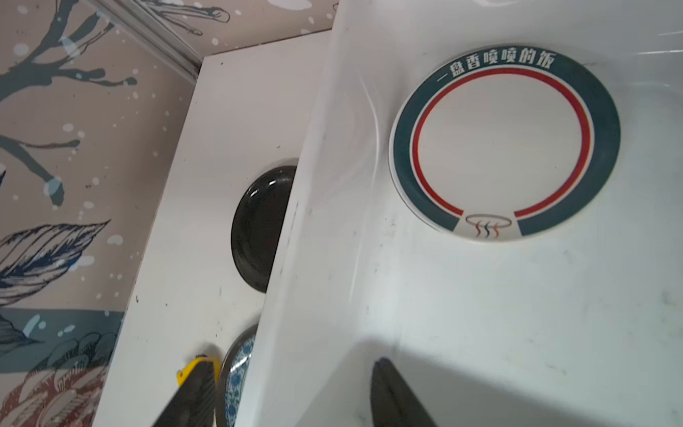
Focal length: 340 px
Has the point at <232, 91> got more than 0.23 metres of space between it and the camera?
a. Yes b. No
a
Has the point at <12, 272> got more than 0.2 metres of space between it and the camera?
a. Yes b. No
a
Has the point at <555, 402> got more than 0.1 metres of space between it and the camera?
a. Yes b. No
a
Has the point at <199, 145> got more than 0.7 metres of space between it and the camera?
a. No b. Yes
a
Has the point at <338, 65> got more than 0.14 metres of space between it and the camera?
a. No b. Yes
b
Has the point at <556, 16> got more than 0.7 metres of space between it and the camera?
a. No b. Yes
a
